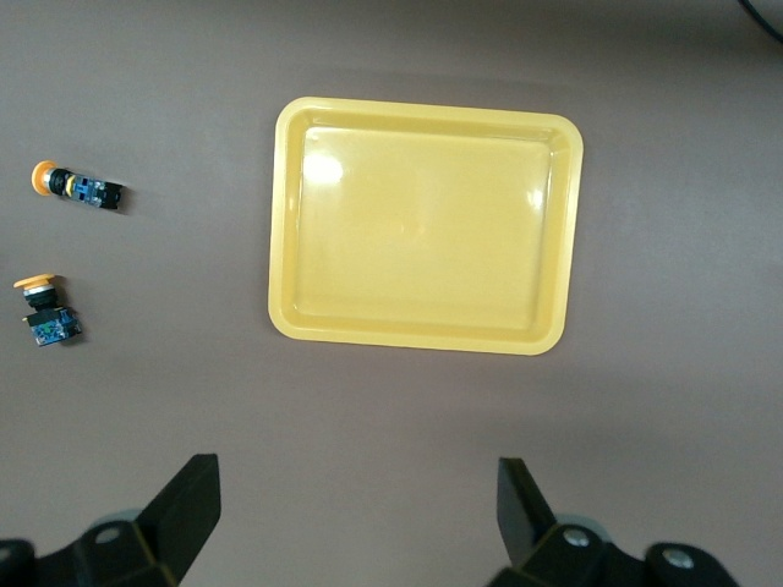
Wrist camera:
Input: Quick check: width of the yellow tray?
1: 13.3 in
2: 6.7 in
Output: 1
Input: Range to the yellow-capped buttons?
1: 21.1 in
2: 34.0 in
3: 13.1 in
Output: 1
